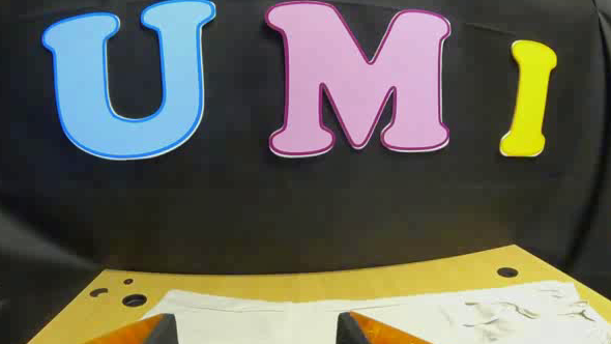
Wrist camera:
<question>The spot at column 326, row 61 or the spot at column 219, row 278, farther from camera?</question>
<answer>spot at column 219, row 278</answer>
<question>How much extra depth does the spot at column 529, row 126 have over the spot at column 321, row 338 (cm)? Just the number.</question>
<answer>17.0</answer>
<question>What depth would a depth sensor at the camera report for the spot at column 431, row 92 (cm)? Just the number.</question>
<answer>60.1</answer>
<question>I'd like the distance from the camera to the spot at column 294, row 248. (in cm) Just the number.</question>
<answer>69.0</answer>
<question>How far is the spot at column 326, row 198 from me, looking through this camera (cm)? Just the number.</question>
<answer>64.7</answer>
